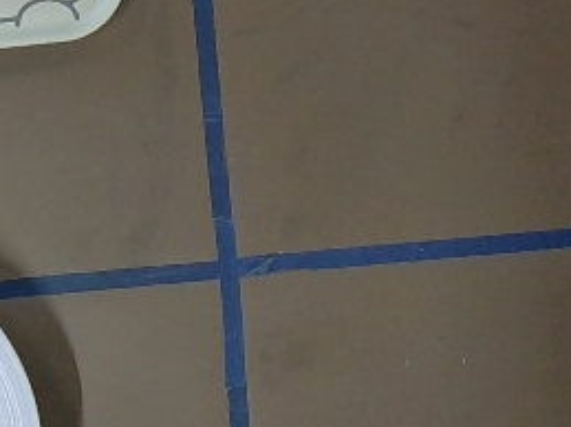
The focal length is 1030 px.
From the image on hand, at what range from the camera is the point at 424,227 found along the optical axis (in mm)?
538

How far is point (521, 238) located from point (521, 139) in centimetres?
5.1

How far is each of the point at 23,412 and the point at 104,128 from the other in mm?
148

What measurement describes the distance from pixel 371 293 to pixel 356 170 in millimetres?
65

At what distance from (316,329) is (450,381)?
7.6 cm

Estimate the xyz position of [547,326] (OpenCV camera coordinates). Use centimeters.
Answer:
(13.6, 5.9, 54.9)

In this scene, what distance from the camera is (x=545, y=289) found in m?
0.55

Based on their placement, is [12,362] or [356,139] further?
[356,139]

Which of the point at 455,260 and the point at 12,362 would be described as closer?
the point at 12,362

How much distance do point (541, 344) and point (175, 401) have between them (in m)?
0.19

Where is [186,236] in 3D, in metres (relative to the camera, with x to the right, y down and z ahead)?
(-0.051, 0.012, 0.527)

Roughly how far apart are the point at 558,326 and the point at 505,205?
70 millimetres

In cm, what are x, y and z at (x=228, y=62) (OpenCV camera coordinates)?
(-2.9, -7.7, 52.0)

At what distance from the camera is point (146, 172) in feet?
1.71

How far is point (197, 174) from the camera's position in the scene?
1.720 feet

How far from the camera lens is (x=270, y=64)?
522 millimetres

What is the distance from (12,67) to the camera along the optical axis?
50.9 centimetres

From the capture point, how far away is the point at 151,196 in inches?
20.59

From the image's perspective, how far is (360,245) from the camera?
536 millimetres

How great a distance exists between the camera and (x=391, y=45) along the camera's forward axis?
526 mm
